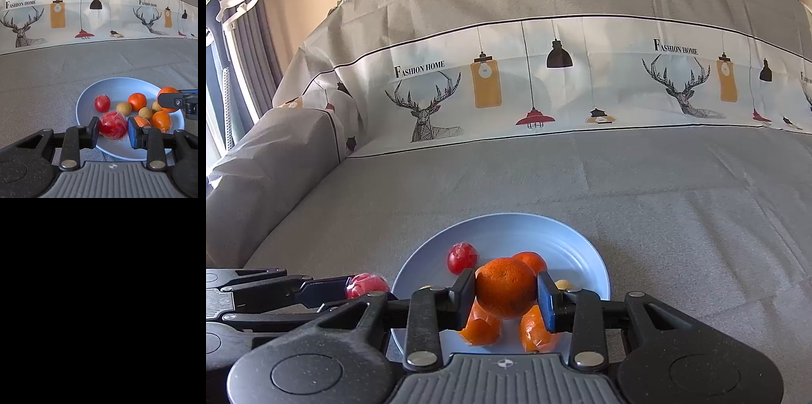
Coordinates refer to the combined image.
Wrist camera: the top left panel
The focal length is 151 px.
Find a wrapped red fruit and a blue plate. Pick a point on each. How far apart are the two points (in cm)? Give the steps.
Wrapped red fruit: pixel (112, 127), depth ≈ 13.6 cm
Blue plate: pixel (118, 86), depth ≈ 33.3 cm
Offset in the image plane ≈ 3.5 cm
Depth offset = 33.3 − 13.6 = 19.7 cm
Total distance = √(offset in the image plane² + depth offset²) = √(3.5² + 19.7²) = 20.0 cm
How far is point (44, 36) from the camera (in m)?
0.518
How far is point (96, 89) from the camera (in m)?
0.306
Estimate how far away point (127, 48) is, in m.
0.538
